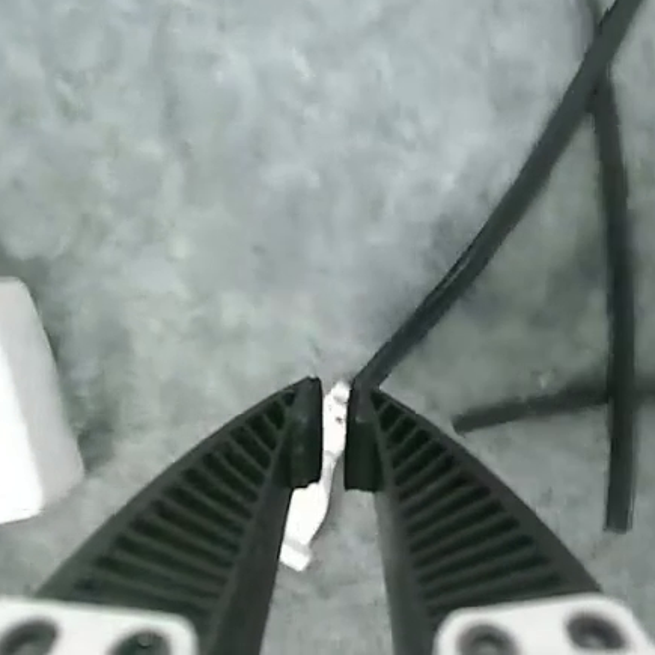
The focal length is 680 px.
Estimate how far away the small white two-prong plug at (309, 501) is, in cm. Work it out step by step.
Actual span: about 4.4 cm
Edges: (292, 568), (341, 382)
Span in pixels = sqrt((341 - 292)^2 + (568 - 382)^2) = 192 px
Depth = focal length * actual span / span in pixels = 680 * 4.4 / 192 = 15.6 cm
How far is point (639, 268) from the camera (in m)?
0.149
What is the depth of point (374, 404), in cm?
12.3
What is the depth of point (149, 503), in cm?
9.3
